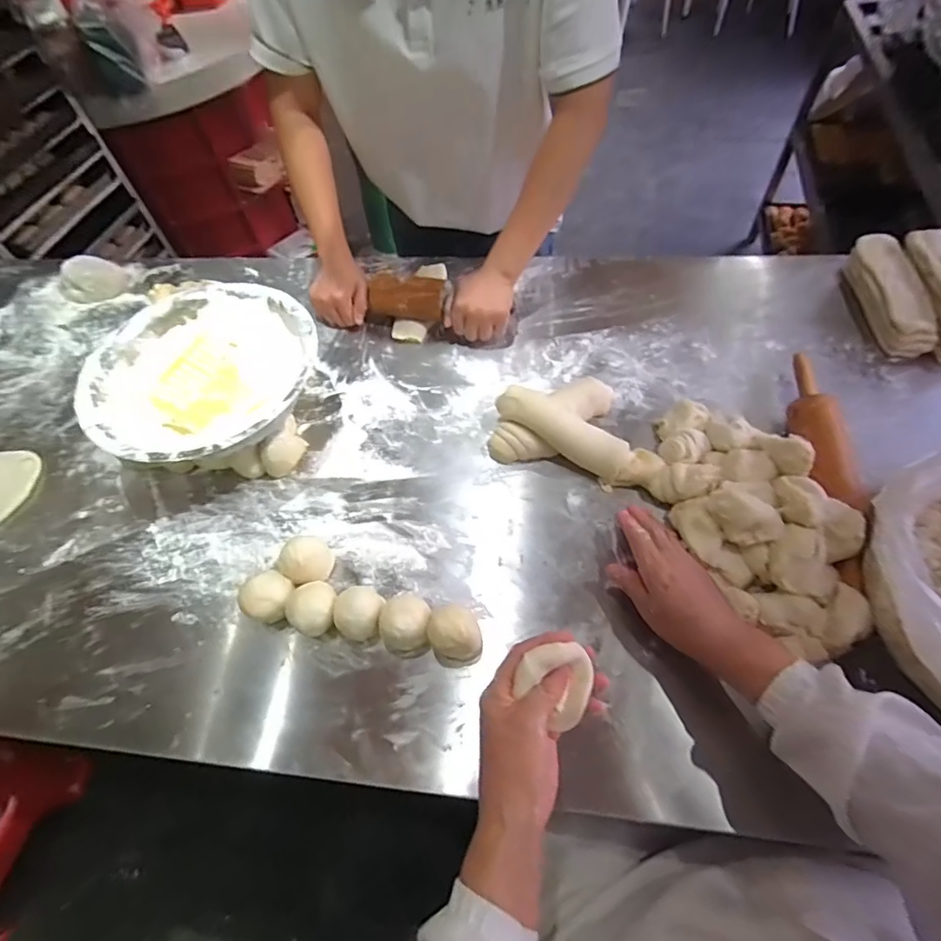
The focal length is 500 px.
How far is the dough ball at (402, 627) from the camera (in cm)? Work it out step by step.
Opposite edges: (404, 593), (404, 655)
Real span ≈ 6.5 cm
Span in pixels = 655 - 593 = 62 px
Depth = focal length × real span / span in pixels = 500 × 6.5 / 62 = 52.4 cm
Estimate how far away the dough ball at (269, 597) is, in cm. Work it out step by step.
Opposite edges: (238, 590), (293, 590)
Real span ≈ 6.0 cm
Span in pixels = 293 - 238 = 55 px
Depth = focal length × real span / span in pixels = 500 × 6.0 / 55 = 54.5 cm
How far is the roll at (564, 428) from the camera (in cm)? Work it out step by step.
Opposite edges: (501, 393), (624, 469)
Real span ≈ 18.2 cm
Span in pixels = √((624 - 501)² + (469 - 393)²) = 145 px
Depth = focal length × real span / span in pixels = 500 × 18.2 / 145 = 62.8 cm
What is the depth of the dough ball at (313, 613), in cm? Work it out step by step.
Opposite edges: (310, 581), (310, 637)
Real span ≈ 6.0 cm
Span in pixels = 637 - 581 = 56 px
Depth = focal length × real span / span in pixels = 500 × 6.0 / 56 = 53.6 cm
